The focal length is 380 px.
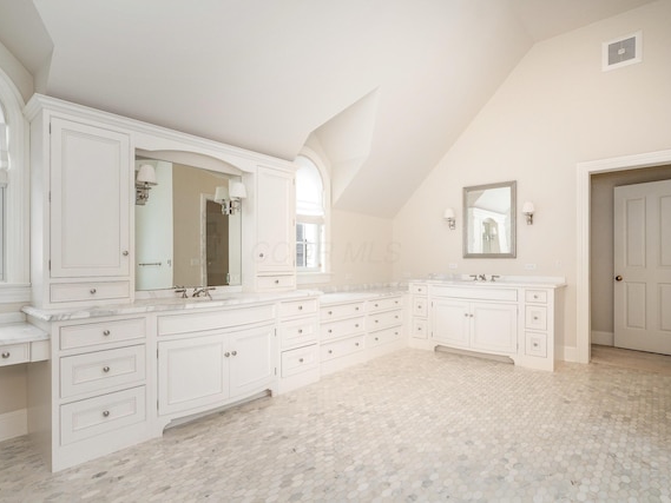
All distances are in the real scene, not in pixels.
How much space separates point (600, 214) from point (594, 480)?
4285mm

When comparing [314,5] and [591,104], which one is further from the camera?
[591,104]

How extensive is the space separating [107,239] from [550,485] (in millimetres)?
3034

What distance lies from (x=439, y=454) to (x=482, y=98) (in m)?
4.30

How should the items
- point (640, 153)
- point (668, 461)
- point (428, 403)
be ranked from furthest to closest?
point (640, 153)
point (428, 403)
point (668, 461)

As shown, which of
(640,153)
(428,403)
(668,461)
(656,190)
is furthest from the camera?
(656,190)

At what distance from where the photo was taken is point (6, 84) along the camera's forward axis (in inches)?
98.0

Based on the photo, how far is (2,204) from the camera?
2.52 meters

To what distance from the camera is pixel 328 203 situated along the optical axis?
15.8 feet

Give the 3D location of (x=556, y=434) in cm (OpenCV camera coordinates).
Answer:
(149, 124, 260)

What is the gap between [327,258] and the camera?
4.81 m

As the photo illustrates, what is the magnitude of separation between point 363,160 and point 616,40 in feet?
9.87

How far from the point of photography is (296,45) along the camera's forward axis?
113 inches

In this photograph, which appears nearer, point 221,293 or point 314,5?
point 314,5

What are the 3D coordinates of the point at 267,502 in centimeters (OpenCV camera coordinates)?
(-34, 124, 186)

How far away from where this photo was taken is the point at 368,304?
447cm

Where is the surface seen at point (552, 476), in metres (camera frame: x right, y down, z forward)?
(1.19, 1.24, 2.11)

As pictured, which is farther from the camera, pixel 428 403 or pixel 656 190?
pixel 656 190

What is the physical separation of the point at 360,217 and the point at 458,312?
5.92ft

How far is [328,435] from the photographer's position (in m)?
2.56

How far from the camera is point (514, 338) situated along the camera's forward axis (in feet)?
13.9

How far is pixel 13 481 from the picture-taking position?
6.61 feet

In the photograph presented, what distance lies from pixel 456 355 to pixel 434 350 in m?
0.29
